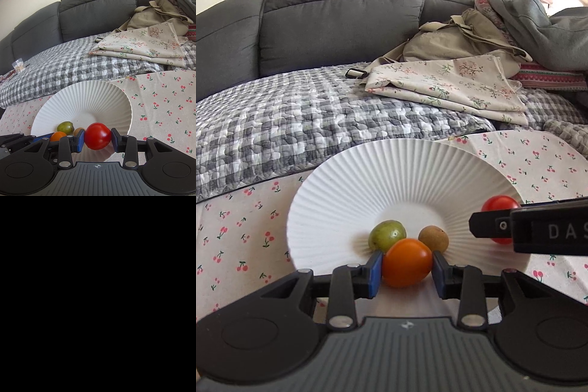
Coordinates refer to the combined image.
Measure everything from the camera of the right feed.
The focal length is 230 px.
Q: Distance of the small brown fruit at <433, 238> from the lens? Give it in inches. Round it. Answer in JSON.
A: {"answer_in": 7}
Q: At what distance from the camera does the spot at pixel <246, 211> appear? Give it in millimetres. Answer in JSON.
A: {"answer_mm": 233}
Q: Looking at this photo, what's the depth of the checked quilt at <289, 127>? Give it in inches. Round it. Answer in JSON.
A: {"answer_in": 11}
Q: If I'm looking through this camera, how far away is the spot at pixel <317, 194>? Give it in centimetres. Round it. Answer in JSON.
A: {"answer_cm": 20}
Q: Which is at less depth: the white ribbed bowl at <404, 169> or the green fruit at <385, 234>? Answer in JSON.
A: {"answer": "green fruit"}
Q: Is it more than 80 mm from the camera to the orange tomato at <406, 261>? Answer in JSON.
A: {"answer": true}
